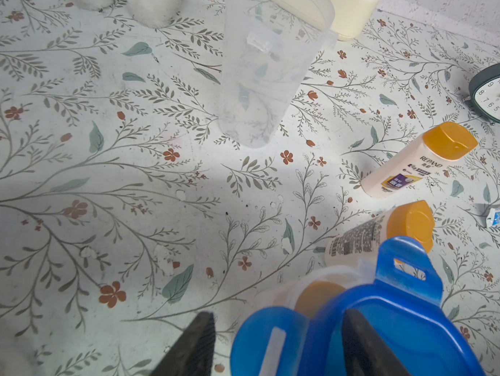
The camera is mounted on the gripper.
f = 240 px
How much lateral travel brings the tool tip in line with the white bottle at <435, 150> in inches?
5.3 inches right

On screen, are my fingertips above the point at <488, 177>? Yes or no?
no

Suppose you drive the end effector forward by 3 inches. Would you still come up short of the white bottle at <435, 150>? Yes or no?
yes

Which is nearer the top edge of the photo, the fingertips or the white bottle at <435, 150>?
the white bottle at <435, 150>

